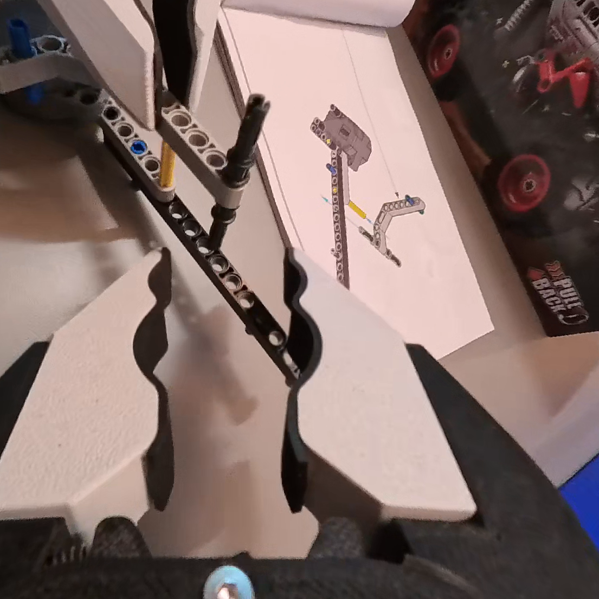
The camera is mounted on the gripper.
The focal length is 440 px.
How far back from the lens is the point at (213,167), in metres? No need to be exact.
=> Approx. 0.11m
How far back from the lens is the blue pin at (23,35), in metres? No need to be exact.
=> Approx. 0.10m
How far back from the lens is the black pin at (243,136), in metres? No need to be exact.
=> Approx. 0.10m
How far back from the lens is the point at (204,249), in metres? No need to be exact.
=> Approx. 0.15m
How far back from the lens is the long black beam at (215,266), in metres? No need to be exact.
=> Approx. 0.15m
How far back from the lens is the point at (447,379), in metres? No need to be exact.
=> Approx. 0.09m
